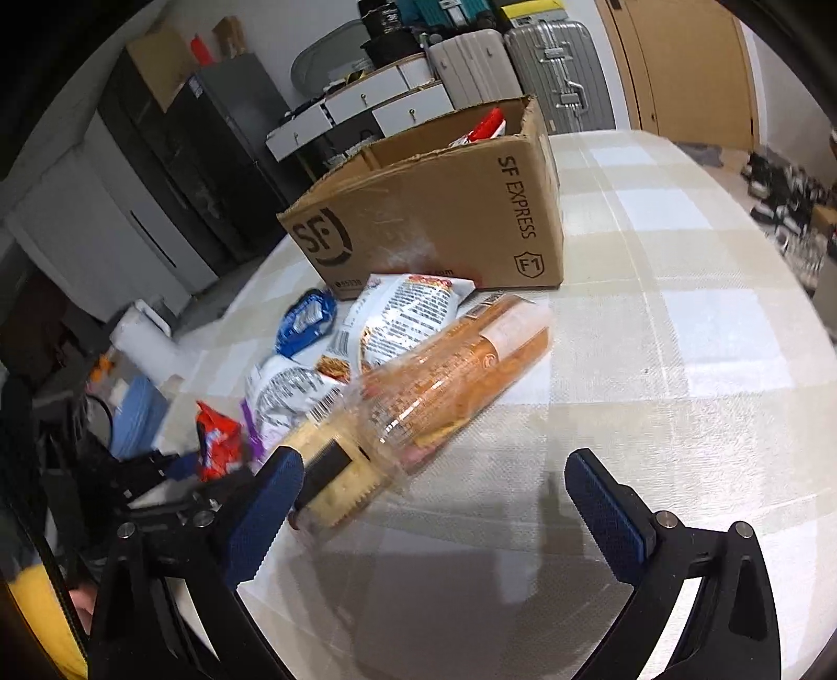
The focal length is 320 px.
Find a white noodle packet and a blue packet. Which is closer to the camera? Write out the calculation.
White noodle packet: at (399, 310), depth ≈ 18.3 cm
Blue packet: at (309, 319), depth ≈ 24.8 cm
Comparison: 18.3 < 24.8
Closer: white noodle packet
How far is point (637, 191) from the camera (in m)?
0.229
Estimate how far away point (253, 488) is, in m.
0.074
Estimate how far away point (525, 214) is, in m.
0.158
